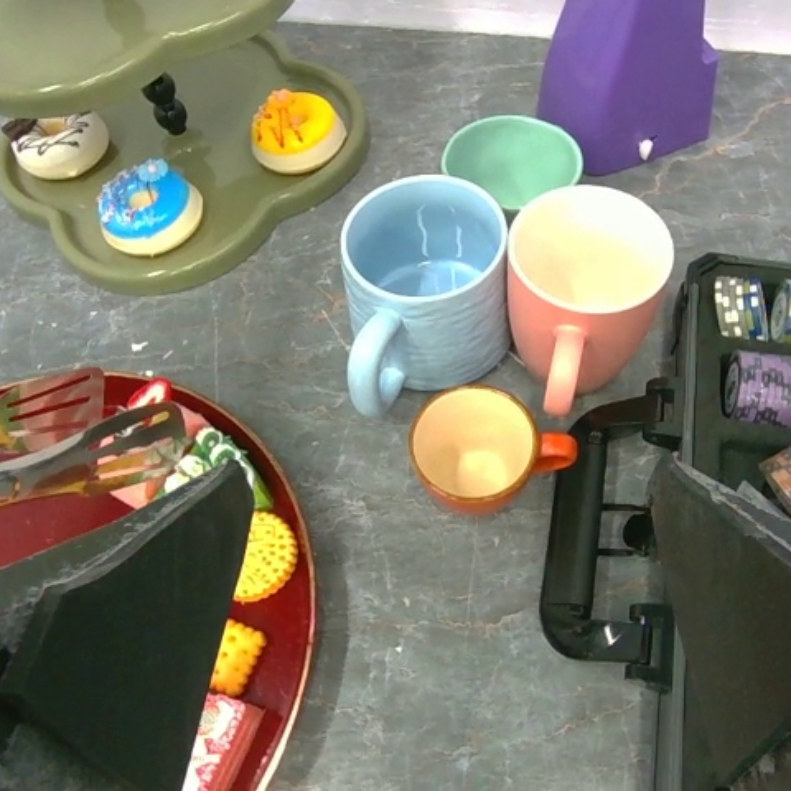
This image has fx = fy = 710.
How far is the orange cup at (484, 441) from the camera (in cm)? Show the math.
Real span ≈ 6.4 cm
Endpoints: (422, 481), (529, 413)
Span in the image = √((529 − 422)² + (481 − 413)²) = 127 px
Depth = focal length × real span ÷ span in the image = 710 × 6.4 ÷ 127 = 35.8 cm
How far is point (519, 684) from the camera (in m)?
0.350
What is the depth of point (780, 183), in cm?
50.8
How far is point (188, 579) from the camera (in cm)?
11.4
